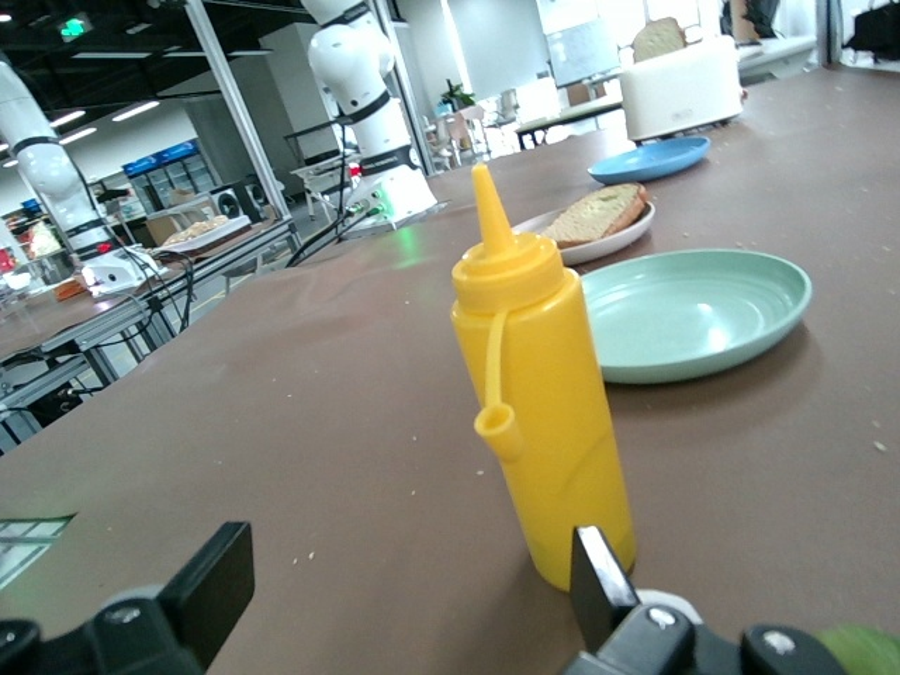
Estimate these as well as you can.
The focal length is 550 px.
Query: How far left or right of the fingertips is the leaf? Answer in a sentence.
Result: That's 5.2 inches right.
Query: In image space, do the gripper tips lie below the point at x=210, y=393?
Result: Yes.
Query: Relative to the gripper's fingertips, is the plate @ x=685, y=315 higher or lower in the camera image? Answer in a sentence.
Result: In the camera image, the plate @ x=685, y=315 appears higher than the gripper's fingertips.
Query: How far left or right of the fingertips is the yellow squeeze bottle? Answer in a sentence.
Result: That's 1.3 inches right.
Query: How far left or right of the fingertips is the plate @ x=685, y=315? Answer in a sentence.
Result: That's 7.6 inches right.
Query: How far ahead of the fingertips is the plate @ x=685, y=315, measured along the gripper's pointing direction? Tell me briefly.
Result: 10.4 inches forward.
